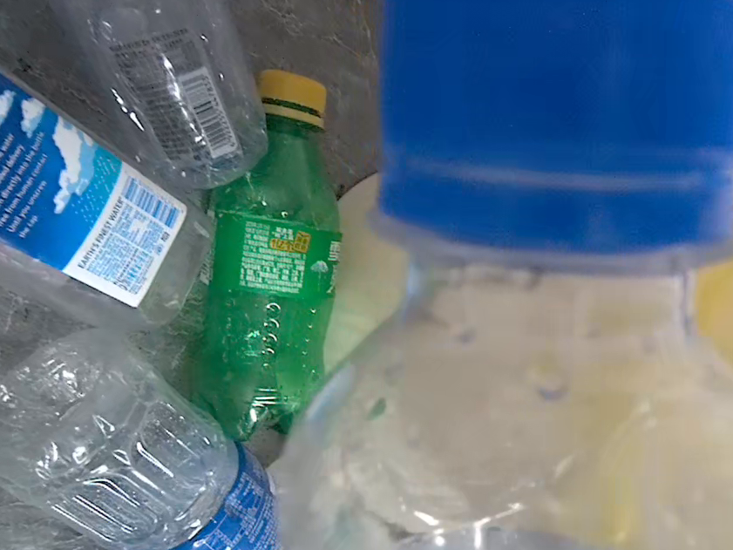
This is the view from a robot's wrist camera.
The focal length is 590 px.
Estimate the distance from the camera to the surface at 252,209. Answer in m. Measured from the camera, the surface at 252,209 is 0.284 meters away.
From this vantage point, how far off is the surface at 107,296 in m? From the viewpoint of this photo, the surface at 107,296 is 0.238 meters away.
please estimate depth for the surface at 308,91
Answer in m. The surface at 308,91 has a depth from the camera of 0.296 meters.
